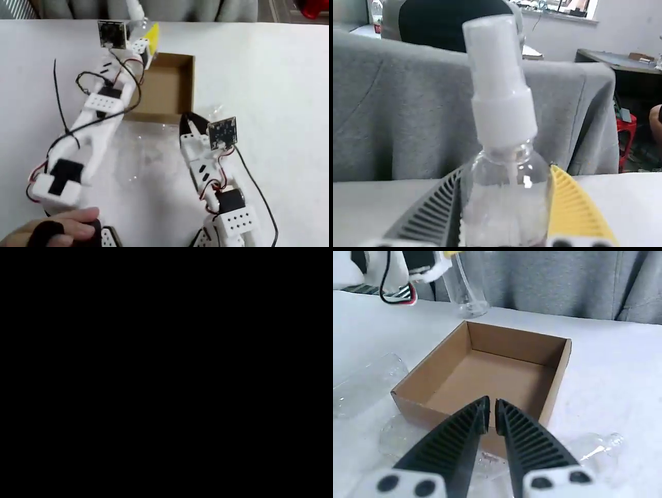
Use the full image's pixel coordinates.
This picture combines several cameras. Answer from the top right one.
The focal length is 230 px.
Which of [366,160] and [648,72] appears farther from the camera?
[648,72]

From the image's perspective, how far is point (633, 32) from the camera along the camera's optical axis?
7.146ft

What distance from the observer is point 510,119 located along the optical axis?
11.3 centimetres

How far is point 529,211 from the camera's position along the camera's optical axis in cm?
12.3

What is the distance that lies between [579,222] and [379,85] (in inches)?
10.31

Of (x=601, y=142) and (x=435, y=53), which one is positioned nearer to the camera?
(x=435, y=53)

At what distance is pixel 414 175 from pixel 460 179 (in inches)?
8.86

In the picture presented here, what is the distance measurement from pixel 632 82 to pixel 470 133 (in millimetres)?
1751

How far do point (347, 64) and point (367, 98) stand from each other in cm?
4.4

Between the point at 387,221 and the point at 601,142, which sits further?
the point at 601,142

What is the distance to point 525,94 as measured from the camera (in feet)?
0.378

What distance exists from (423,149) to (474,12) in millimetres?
362

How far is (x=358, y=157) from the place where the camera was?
32.6cm

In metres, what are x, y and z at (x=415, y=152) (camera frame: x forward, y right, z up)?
(0.321, -0.114, -0.039)

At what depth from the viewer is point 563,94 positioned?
0.316 meters

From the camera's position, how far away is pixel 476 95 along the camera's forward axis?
117 millimetres

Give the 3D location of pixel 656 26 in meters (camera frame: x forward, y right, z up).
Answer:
(2.172, 1.488, 0.921)

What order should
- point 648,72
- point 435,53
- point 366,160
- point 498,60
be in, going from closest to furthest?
point 498,60 → point 435,53 → point 366,160 → point 648,72

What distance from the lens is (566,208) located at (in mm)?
115

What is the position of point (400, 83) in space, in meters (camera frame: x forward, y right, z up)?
(0.274, -0.114, 0.049)

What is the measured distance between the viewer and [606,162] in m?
0.411

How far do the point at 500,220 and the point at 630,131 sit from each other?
1416 mm

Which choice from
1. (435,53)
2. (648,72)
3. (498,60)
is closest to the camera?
(498,60)
